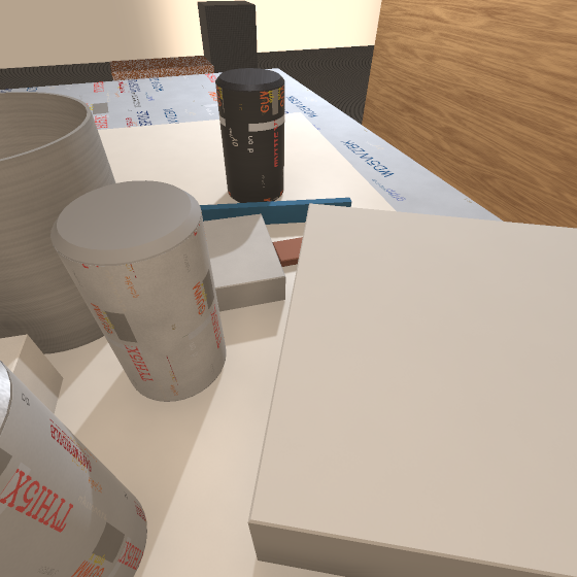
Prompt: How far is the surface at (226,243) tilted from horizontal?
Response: 0 deg

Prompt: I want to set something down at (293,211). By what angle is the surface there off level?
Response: 90 deg

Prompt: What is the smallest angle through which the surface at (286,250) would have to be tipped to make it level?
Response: 0 deg

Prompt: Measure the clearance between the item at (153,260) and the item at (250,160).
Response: 173 mm

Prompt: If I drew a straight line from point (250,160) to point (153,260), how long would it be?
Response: 240 mm

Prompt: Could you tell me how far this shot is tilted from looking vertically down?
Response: 45 deg

